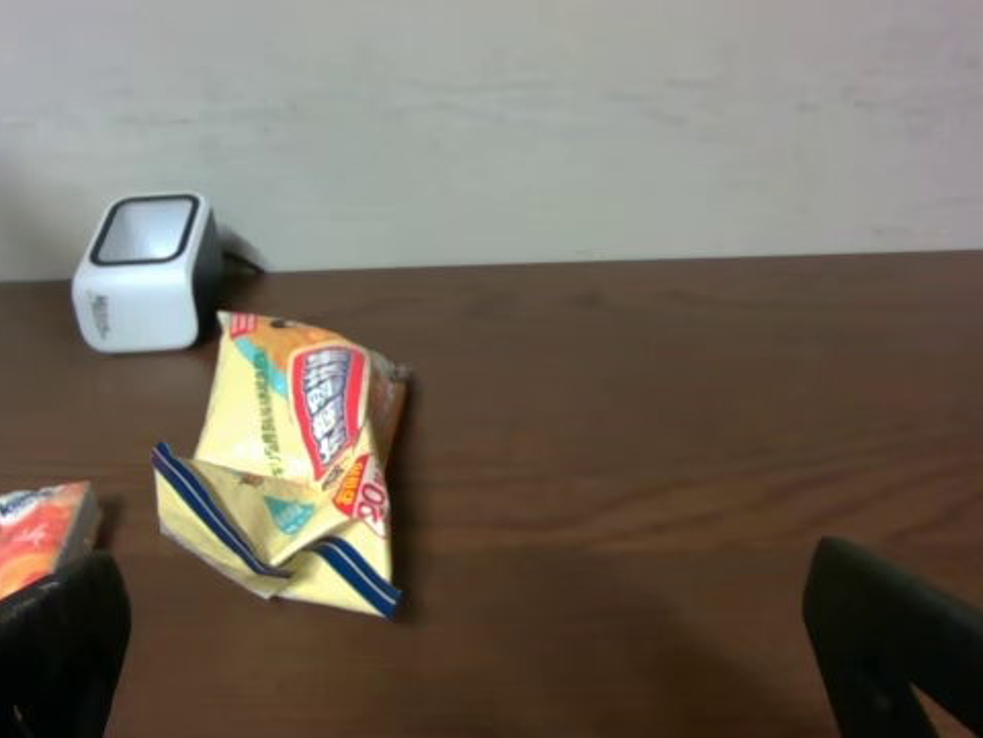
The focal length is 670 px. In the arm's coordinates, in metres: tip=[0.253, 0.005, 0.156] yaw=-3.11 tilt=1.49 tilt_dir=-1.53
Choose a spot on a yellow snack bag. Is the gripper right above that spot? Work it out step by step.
Yellow snack bag: at (271, 503)
Spot straight below the gripper: below the picture
Error right in the picture ≈ -0.086 m
Error up in the picture ≈ 0.154 m
Picture right, in the arm's axes = (cos(yaw), sin(yaw)) = (cos(-3.11), sin(-3.11)) = (-1.000, -0.032)
Picture up, in the arm's axes = (-sin(yaw), cos(yaw)) = (0.032, -1.000)
Move = error right × picture right + error up × picture up = -0.086 × (-1.000, -0.032) + 0.154 × (0.032, -1.000) = (0.091, -0.151) m
Goal = tip + move = (0.253, 0.005) + (0.091, -0.151) = (0.344, -0.146) m
Length of the move = √(0.091² + (-0.151)²) = 0.176 m
Lined up (within 0.02 m)? 0.176 ≥ 0.02, so no
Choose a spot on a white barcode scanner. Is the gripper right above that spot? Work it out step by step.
White barcode scanner: at (144, 288)
Spot straight below the gripper: below the picture
Error right in the picture ≈ -0.229 m
Error up in the picture ≈ 0.370 m
Picture right, in the arm's axes = (cos(yaw), sin(yaw)) = (cos(-3.11), sin(-3.11)) = (-1.000, -0.032)
Picture up, in the arm's axes = (-sin(yaw), cos(yaw)) = (0.032, -1.000)
Move = error right × picture right + error up × picture up = -0.229 × (-1.000, -0.032) + 0.370 × (0.032, -1.000) = (0.241, -0.363) m
Goal = tip + move = (0.253, 0.005) + (0.241, -0.363) = (0.494, -0.358) m
Length of the move = √(0.241² + (-0.363)²) = 0.436 m
Lined up (within 0.02 m)? 0.436 ≥ 0.02, so no
